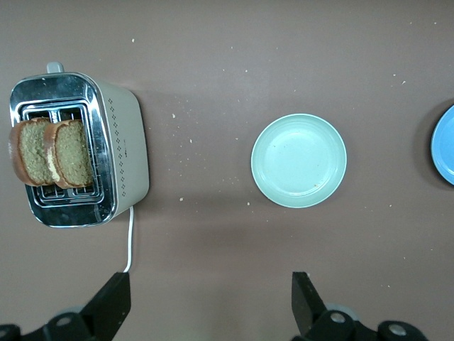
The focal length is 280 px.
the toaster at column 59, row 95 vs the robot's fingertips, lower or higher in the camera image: higher
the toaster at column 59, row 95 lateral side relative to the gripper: left
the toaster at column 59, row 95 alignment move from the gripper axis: 251 mm left / 159 mm up
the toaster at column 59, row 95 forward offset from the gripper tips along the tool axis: 269 mm
